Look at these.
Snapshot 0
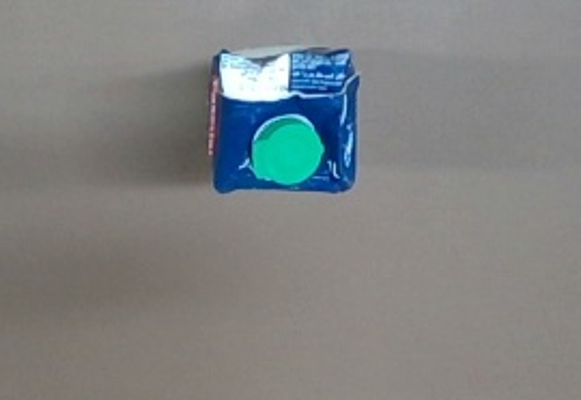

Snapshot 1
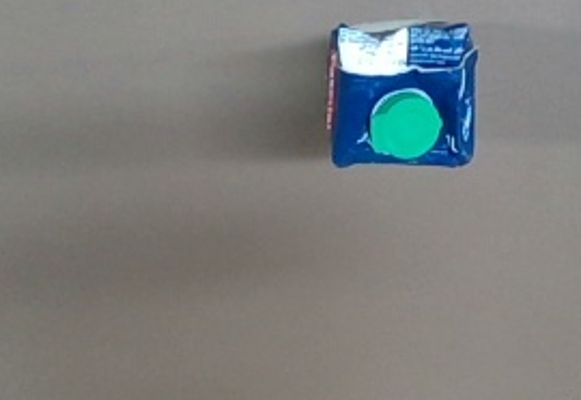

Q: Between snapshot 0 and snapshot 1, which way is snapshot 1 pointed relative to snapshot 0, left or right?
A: left
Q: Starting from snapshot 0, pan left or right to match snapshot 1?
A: left
